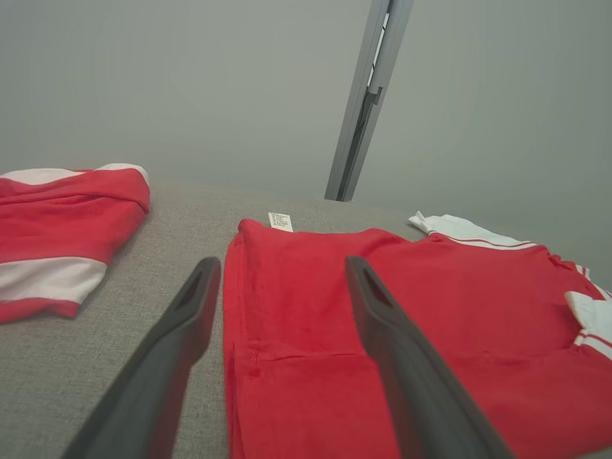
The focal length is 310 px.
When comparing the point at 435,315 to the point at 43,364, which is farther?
the point at 435,315

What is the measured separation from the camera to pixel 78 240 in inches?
8.67

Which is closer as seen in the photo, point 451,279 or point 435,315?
point 435,315

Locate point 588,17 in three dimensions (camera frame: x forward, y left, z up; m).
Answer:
(0.592, -0.531, 0.398)

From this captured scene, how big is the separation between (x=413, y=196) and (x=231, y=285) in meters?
0.63

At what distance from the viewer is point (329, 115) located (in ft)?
2.19

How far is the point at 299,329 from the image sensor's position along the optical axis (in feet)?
0.73

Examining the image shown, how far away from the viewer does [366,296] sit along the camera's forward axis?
0.09 metres

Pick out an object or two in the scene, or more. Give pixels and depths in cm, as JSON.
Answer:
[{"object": "garment", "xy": [454, 331], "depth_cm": 24.8}]

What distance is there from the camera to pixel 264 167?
28.24 inches

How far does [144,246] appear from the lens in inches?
10.81

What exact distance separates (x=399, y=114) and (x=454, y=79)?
120 millimetres

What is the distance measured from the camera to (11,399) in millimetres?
150

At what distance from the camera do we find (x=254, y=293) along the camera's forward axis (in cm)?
24.1

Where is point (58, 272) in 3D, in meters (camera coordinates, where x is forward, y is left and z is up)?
(0.201, 0.170, -0.029)

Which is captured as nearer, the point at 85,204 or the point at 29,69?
the point at 85,204

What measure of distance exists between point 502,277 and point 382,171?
45.2cm

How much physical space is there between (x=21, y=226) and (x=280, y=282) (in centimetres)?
20.1
